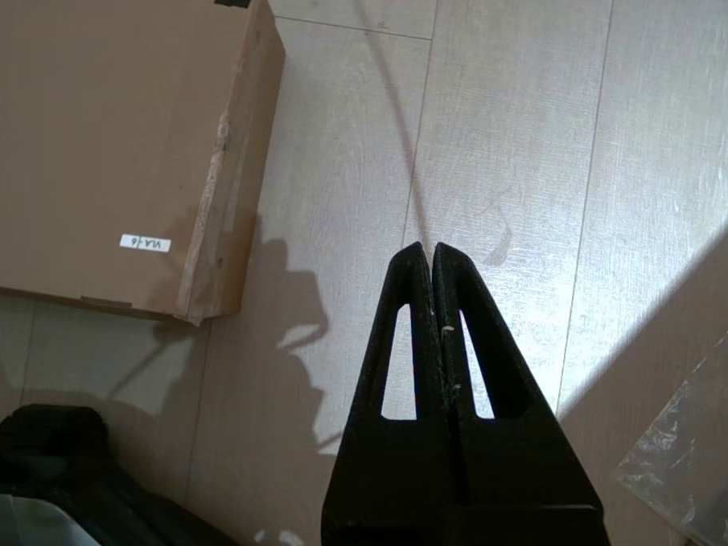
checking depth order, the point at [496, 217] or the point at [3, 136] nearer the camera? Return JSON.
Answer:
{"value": "point at [3, 136]"}
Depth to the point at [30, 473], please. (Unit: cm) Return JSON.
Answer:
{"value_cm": 37}
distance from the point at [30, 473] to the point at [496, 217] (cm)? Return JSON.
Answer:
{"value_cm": 49}
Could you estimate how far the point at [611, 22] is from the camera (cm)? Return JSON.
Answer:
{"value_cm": 59}
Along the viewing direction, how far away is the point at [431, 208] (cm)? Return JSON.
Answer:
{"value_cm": 59}
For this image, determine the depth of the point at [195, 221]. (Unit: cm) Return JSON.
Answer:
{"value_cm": 43}
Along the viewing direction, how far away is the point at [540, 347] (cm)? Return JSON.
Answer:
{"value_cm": 58}
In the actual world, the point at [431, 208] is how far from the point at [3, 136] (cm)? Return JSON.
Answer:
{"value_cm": 41}
